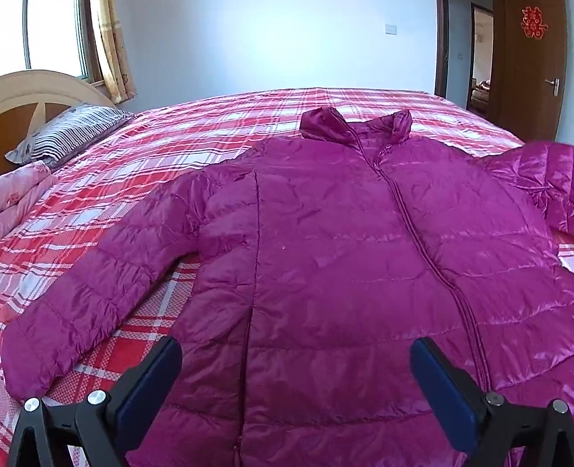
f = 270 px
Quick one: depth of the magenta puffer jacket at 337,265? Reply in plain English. Depth: 8 in.
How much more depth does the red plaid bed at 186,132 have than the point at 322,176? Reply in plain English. I'd say 15 in.
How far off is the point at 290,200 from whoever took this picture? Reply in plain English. About 11 in.
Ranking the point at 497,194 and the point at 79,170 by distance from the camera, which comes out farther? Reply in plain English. That would be the point at 79,170.
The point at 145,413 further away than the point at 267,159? No.
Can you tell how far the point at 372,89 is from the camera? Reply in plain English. Around 47 in.
